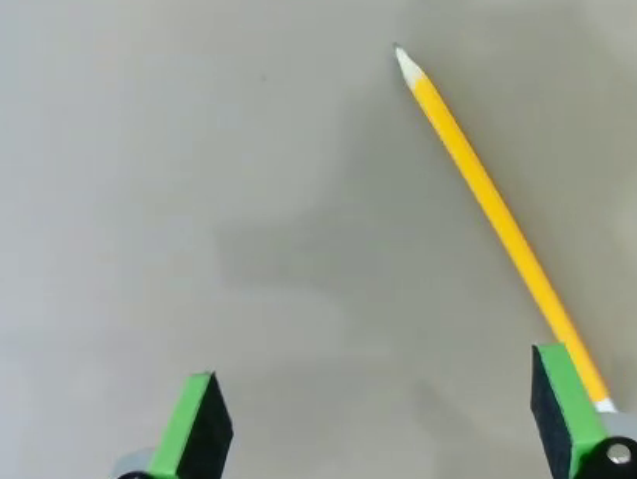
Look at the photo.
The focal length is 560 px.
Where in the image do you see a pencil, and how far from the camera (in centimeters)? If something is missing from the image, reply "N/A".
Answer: x=499, y=219, 20 cm
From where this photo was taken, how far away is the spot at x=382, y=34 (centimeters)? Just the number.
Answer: 19
